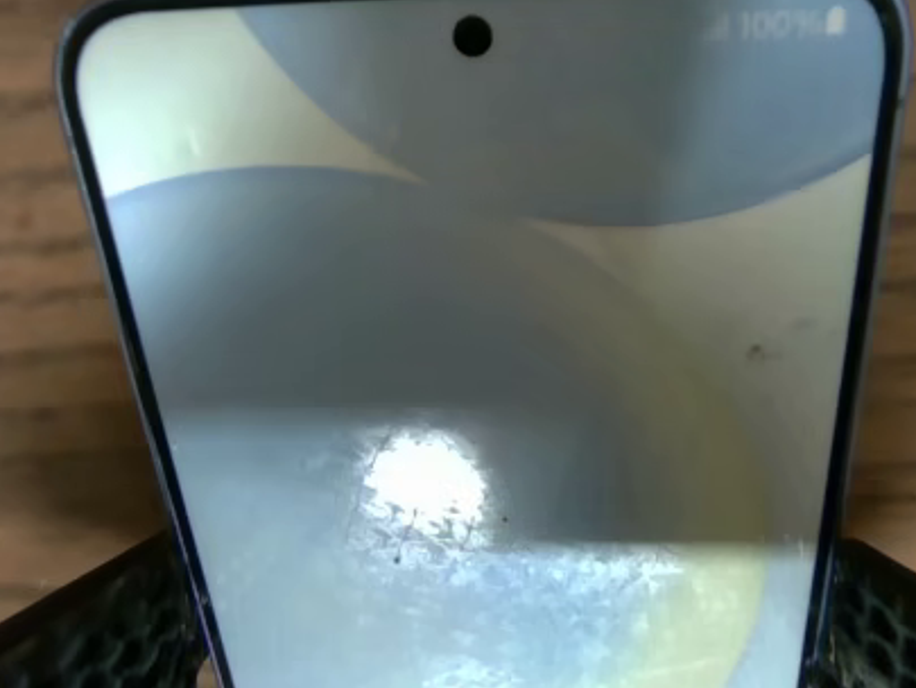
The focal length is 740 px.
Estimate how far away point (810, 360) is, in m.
0.076
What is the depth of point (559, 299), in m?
0.072
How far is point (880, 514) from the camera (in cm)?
9.2
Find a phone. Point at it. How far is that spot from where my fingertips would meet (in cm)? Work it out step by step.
Where the fingertips would meet: pixel (505, 569), depth ~ 9.5 cm
Phone: pixel (489, 193), depth ~ 6.8 cm
Forward = object depth - fingertip depth = 6.8 - 9.5 = -2.7 cm
Right of the fingertips ~ -0.1 cm
Down from the fingertips ~ -4.4 cm
Distance = sqrt(forward**2 + right**2 + down**2) = sqrt((-2.7)**2 + (-0.1)**2 + (-4.4)**2) = 5.2 cm
